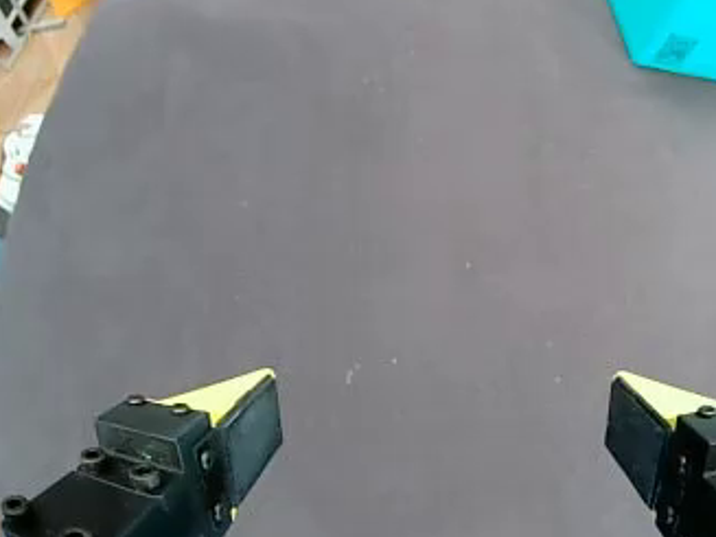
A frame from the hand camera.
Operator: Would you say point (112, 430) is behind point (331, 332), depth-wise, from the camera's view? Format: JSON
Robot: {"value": false}
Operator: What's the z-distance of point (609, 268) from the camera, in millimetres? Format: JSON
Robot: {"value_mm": 338}
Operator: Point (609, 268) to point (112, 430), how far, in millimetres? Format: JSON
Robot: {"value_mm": 365}
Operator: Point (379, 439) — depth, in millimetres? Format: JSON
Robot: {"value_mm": 309}
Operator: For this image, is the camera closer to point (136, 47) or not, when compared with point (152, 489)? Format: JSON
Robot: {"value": false}
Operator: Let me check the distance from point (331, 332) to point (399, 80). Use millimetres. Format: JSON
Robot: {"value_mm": 232}
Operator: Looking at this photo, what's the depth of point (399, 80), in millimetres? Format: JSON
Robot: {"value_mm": 395}
